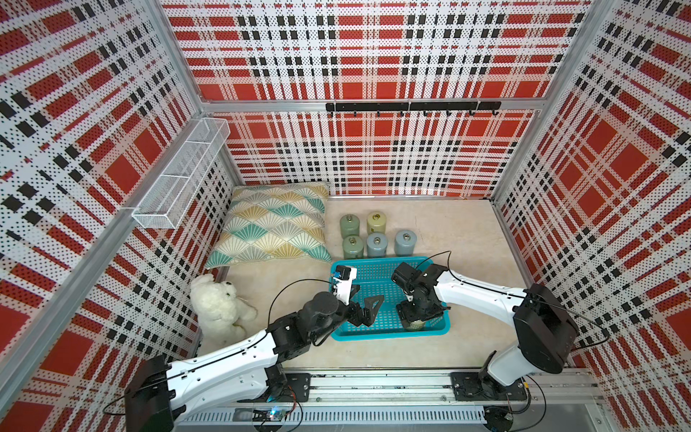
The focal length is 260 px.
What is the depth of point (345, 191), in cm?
127.9
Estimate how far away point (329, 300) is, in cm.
56.7
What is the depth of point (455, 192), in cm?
127.0
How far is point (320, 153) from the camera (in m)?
1.109
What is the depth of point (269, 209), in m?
0.968
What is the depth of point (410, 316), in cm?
74.8
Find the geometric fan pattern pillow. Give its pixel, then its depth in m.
(281, 221), 0.936 m
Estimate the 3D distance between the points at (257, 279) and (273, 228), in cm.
22.7
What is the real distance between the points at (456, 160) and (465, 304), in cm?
75.7
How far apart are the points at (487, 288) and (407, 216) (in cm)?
68.0
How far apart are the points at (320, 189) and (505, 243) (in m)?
0.801
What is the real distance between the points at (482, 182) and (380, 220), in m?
0.537
